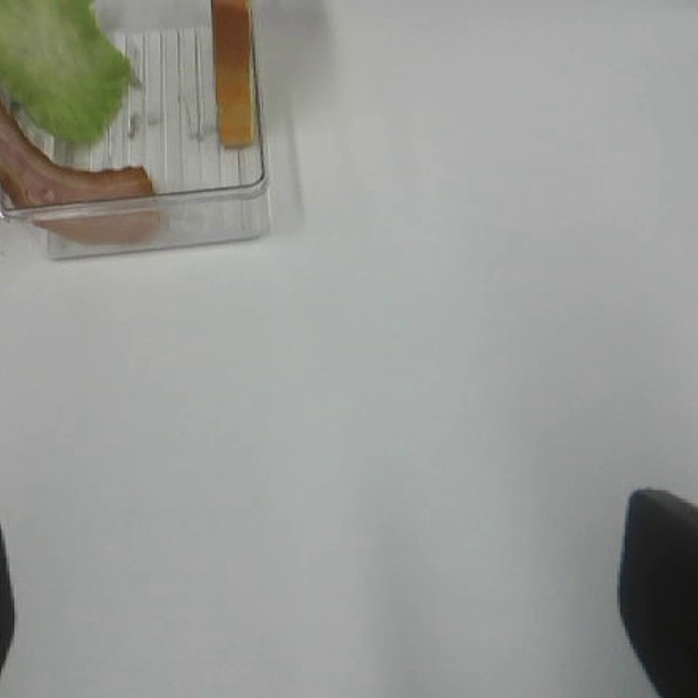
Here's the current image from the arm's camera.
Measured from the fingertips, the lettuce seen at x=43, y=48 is 0.386 meters away.
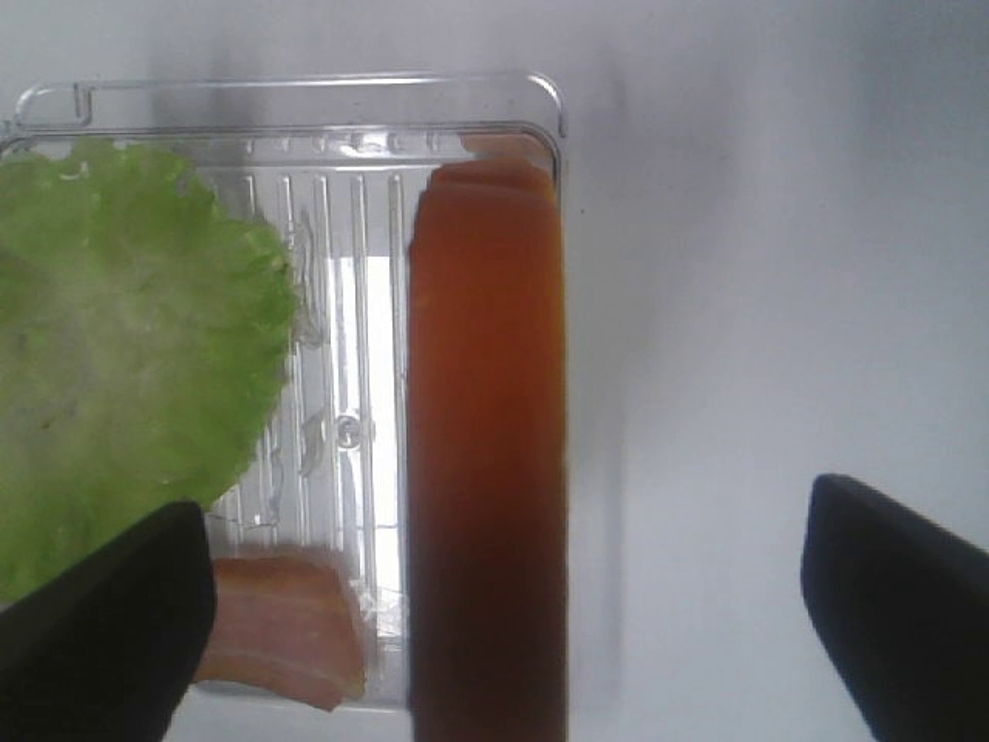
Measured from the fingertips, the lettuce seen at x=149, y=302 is 0.134 meters away.
